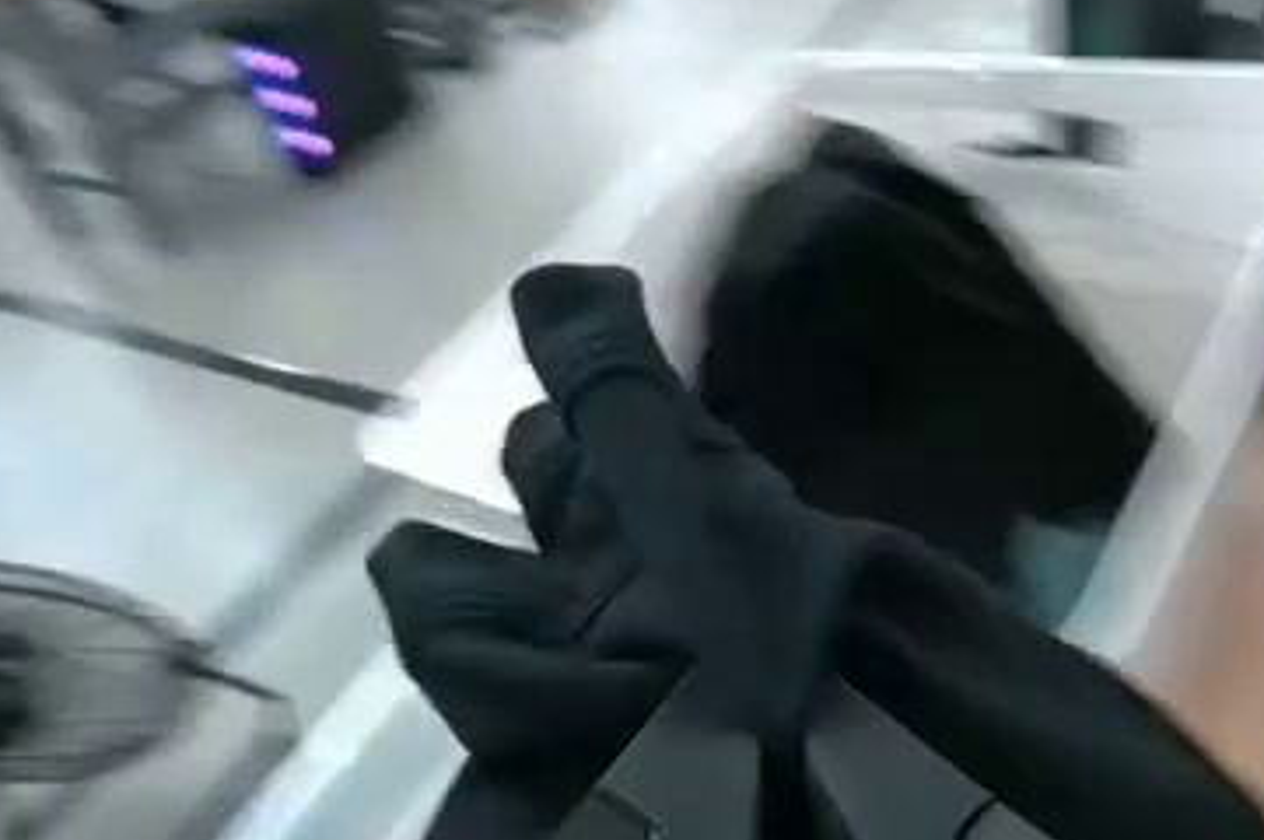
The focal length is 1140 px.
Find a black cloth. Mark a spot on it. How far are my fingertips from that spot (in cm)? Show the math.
Where the fingertips would meet: pixel (757, 725), depth ~ 11.0 cm
Black cloth: pixel (905, 376), depth ~ 50.8 cm
Forward = object depth - fingertip depth = 50.8 - 11.0 = 39.8 cm
Right of the fingertips ~ 10.3 cm
Down from the fingertips ~ -8.7 cm
Total distance = sqrt(forward**2 + right**2 + down**2) = sqrt(39.8**2 + 10.3**2 + (-8.7)**2) = 42.0 cm
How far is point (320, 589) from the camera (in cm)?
203.2
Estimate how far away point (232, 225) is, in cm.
319.1
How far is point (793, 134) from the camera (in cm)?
62.1
